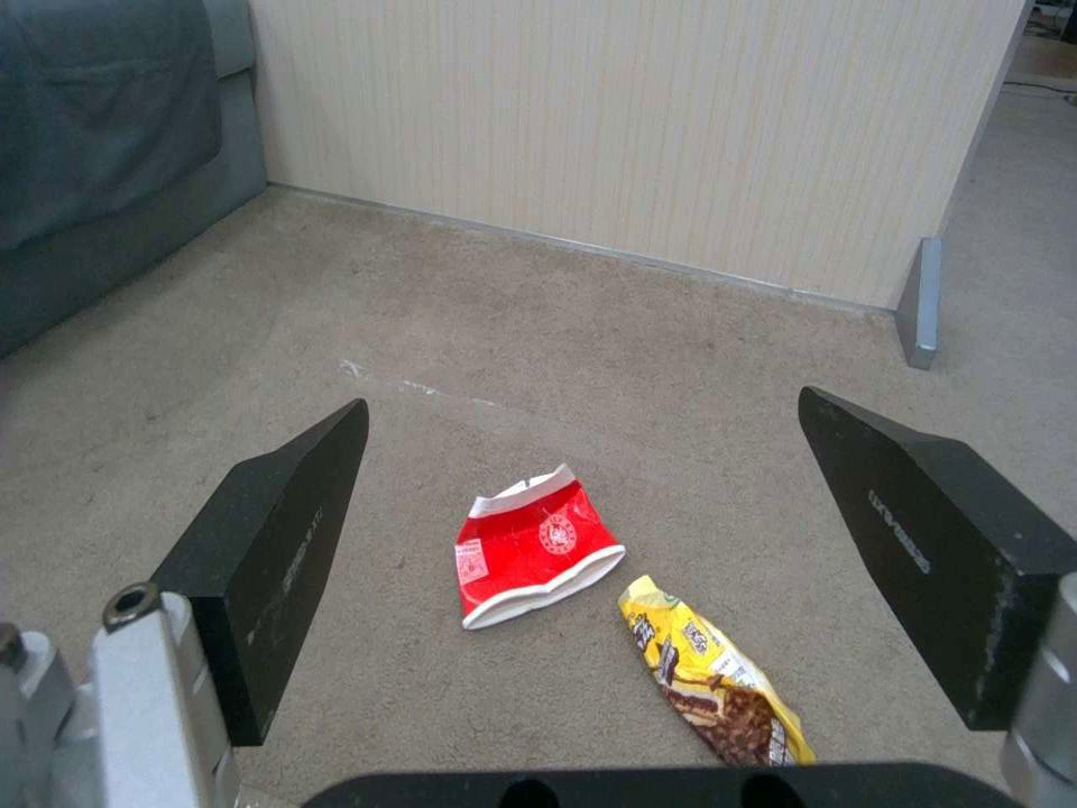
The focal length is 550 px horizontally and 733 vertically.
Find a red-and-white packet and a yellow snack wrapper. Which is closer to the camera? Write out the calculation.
Red-and-white packet: pixel (533, 545), depth ≈ 55.3 cm
Yellow snack wrapper: pixel (708, 680), depth ≈ 47.3 cm
Comparison: 47.3 < 55.3
Closer to the camera: yellow snack wrapper
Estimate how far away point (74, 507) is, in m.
0.566
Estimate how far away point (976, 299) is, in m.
1.053
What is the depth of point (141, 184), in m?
0.806
